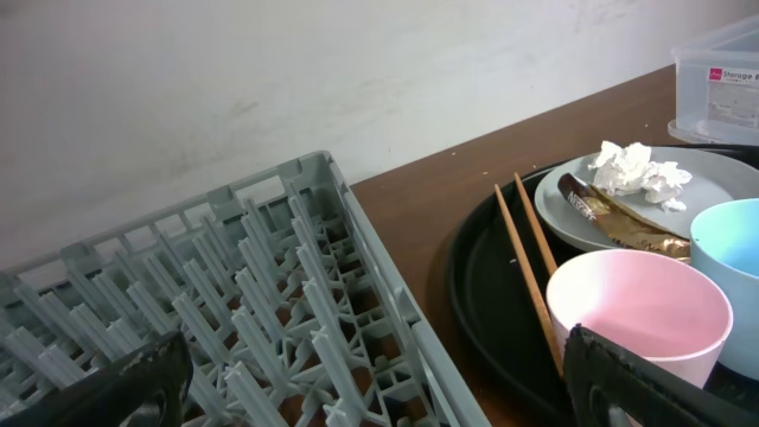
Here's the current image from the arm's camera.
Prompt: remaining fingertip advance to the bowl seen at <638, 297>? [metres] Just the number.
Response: 0.101

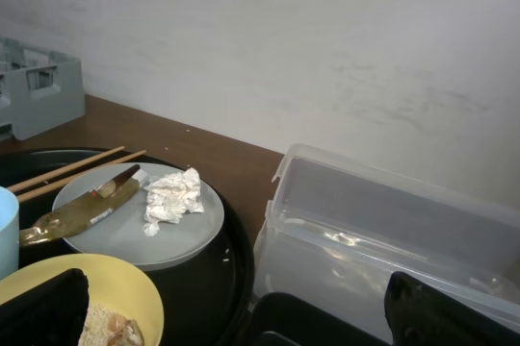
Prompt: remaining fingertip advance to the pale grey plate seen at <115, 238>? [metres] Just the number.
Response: 0.193

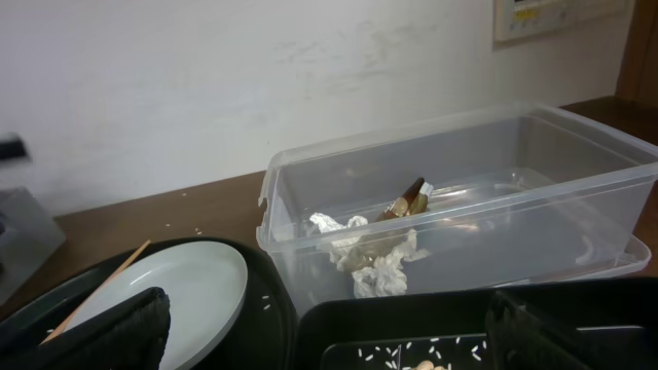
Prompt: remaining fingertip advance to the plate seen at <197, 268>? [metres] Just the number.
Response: 0.243

